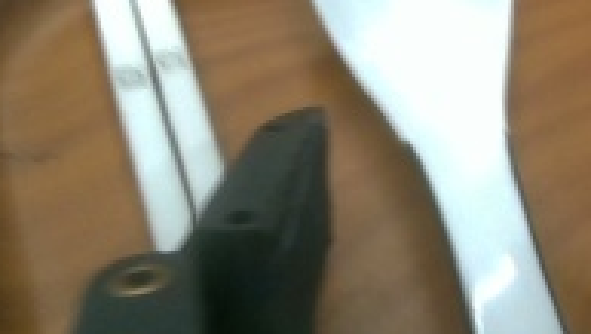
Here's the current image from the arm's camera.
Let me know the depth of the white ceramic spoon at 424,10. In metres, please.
Approx. 0.131 m
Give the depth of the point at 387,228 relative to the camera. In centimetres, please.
Approx. 11.9 cm
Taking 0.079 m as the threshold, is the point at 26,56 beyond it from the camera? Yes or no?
Yes
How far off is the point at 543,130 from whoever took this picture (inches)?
Approx. 5.0 in
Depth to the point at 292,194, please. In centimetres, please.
Approx. 7.7 cm
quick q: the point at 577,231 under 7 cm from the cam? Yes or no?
No
